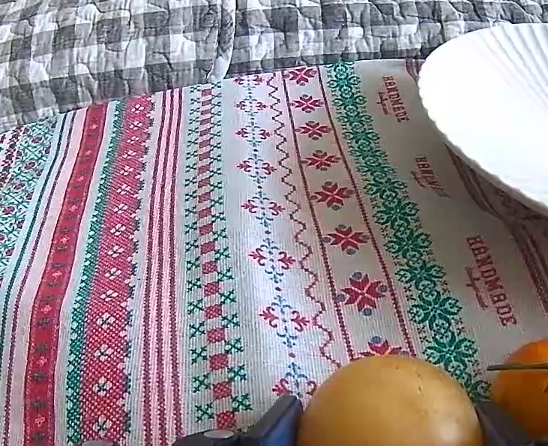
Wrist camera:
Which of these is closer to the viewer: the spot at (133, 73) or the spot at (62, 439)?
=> The spot at (62, 439)
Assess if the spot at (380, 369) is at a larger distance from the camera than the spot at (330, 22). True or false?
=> False
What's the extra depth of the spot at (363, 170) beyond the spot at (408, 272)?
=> Approx. 0.049 m
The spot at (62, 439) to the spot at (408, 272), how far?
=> Approx. 0.141 m
